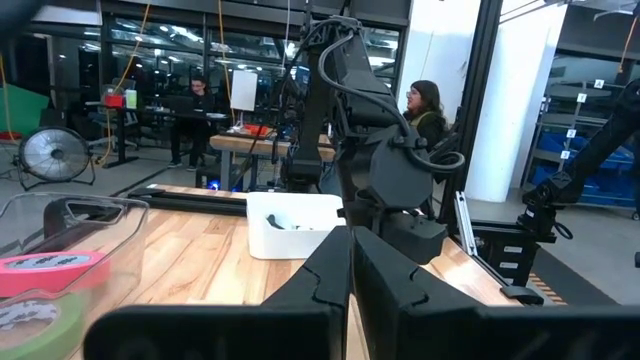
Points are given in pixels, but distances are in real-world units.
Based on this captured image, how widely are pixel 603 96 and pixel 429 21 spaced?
266.7cm

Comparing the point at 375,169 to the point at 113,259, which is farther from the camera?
the point at 113,259

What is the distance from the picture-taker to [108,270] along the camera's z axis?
0.395m

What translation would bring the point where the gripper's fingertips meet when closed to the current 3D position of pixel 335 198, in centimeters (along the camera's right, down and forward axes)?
(1.8, 1.4, 56.9)

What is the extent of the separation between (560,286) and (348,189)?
2768 mm

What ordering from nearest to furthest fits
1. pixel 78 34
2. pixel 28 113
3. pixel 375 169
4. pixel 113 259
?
pixel 375 169 → pixel 113 259 → pixel 28 113 → pixel 78 34

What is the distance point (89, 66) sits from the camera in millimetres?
4102

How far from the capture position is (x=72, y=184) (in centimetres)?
304.2

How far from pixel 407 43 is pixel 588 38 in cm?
257.9

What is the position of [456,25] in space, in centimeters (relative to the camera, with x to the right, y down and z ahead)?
(171.0, -200.4, 409.1)

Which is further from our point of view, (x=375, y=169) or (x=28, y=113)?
(x=28, y=113)

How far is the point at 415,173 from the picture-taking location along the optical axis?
29.8cm

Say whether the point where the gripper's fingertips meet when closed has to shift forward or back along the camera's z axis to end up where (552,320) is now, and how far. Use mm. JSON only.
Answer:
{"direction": "back", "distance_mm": 74}

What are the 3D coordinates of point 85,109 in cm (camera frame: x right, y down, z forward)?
(-263.8, -81.7, 357.0)

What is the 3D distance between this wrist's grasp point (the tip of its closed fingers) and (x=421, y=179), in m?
0.207

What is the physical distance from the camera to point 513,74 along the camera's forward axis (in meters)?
3.873

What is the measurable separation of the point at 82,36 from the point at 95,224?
4.808 metres

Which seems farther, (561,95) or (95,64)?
(561,95)

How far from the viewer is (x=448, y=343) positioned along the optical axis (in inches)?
1.70

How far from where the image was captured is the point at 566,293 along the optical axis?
2287 millimetres

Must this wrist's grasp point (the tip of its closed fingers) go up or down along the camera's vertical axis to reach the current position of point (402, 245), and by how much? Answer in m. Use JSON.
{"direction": "down", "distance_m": 0.047}

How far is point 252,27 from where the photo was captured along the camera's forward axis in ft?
13.566

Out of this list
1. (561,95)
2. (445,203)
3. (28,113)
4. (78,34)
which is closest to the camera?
(445,203)

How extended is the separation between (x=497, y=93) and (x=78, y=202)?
4.401 metres

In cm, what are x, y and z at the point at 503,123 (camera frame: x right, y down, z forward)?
(222.8, -72.9, 395.4)

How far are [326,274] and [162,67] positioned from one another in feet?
15.853

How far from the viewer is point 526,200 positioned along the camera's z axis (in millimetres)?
822
